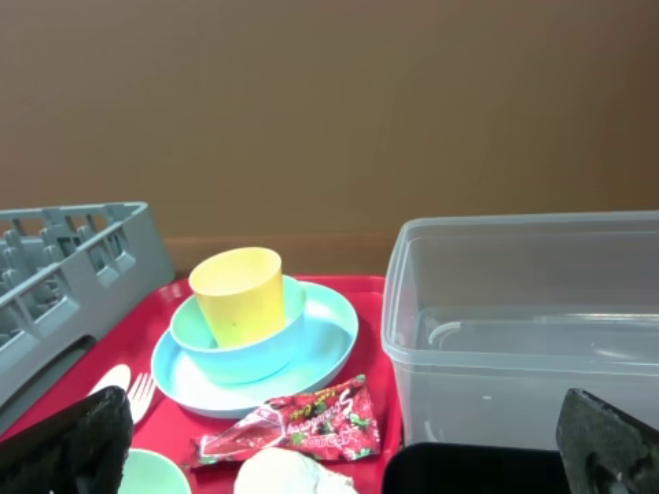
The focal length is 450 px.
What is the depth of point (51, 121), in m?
0.66
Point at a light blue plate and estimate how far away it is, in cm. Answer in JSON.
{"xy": [216, 400], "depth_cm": 34.7}
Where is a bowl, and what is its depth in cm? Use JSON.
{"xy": [236, 364], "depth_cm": 34.6}
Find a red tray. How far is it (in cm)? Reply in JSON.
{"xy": [170, 426], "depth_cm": 34.0}
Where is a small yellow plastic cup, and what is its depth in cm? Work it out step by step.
Pixel: (236, 276)
Endpoints: (202, 309), (282, 282)
Span in pixels = √((282 - 202)² + (309 - 282)²) = 84 px
Actual span ≈ 6.4 cm
Depth = focal length × actual span / span in pixels = 450 × 6.4 / 84 = 34.3 cm
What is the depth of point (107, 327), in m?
0.45
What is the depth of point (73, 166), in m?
0.69
